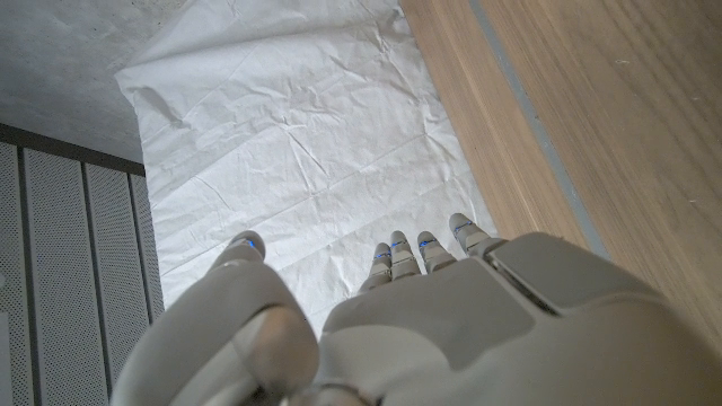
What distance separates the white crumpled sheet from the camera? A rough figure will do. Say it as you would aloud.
twenty-four inches
